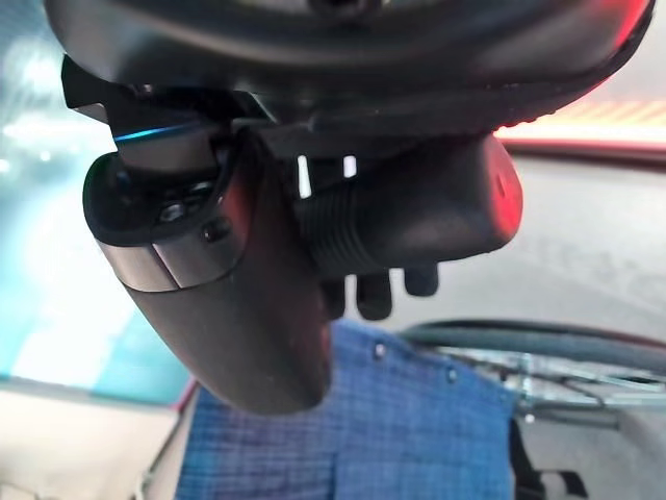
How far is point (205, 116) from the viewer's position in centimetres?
5.7

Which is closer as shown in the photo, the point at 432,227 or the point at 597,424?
the point at 432,227

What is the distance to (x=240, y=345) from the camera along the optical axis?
0.072 meters

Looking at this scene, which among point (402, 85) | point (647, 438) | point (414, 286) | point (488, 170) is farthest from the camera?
point (647, 438)

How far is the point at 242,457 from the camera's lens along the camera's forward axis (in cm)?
17.4

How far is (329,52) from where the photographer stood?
4.5 cm

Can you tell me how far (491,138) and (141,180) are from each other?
7.8 cm

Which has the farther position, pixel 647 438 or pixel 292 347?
pixel 647 438

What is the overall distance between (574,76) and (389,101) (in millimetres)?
31

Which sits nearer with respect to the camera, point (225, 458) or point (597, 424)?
point (225, 458)

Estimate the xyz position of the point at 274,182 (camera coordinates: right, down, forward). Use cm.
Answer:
(-1.3, -1.7, 7.1)

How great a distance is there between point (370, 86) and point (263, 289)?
4.4 cm

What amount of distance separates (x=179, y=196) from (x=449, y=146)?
2.38 inches

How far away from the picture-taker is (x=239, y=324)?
69 millimetres

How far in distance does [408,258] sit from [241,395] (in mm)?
57

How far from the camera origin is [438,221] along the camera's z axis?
76 mm

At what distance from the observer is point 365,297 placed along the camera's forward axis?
13.0 cm

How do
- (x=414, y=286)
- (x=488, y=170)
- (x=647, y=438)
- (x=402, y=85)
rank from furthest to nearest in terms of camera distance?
(x=647, y=438), (x=414, y=286), (x=488, y=170), (x=402, y=85)

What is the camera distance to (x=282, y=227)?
0.240ft

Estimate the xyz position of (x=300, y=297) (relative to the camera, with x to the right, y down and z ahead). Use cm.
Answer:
(-0.8, 1.0, 7.9)

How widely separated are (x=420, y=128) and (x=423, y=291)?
9.4 cm

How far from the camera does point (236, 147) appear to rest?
0.204 ft

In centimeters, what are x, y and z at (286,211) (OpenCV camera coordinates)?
(-1.1, -1.1, 7.7)
